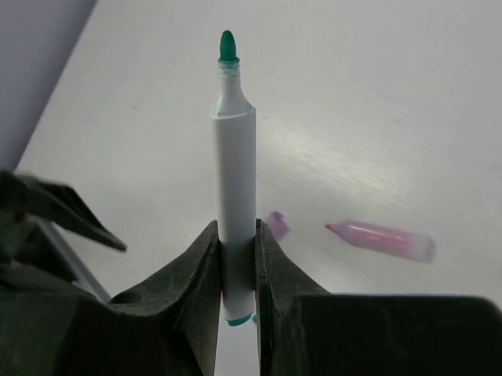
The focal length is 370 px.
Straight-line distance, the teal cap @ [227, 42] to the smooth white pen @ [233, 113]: 0.7 inches.
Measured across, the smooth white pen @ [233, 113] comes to 0.5 inches.
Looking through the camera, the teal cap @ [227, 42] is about 3.6 inches away.
